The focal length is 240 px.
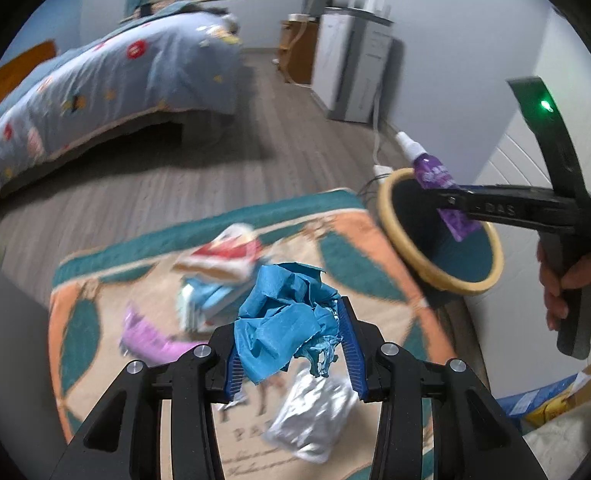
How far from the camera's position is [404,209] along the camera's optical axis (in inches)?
17.68

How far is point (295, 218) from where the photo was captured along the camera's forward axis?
1.012 ft

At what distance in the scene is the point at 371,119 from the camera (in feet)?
3.634

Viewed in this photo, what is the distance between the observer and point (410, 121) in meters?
0.862

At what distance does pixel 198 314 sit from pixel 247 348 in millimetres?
161

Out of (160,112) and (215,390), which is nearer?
(215,390)

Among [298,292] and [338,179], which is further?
[338,179]

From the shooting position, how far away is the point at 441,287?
10.30 inches

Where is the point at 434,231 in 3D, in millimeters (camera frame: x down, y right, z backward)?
(-22, 315, -469)

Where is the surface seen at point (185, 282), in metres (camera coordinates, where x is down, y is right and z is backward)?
(0.047, -0.123, -0.240)

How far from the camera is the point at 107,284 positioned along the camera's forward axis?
228 mm

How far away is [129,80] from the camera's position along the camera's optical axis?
19.45 inches

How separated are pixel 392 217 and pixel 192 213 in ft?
1.727

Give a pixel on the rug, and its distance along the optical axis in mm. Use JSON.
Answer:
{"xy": [106, 263], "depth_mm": 240}

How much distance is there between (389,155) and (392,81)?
414 millimetres

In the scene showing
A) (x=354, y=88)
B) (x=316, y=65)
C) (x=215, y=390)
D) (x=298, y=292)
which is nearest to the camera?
(x=215, y=390)

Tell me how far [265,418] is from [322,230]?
23.3cm

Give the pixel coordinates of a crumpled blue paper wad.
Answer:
(286, 312)

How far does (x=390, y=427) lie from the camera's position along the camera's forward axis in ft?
0.137
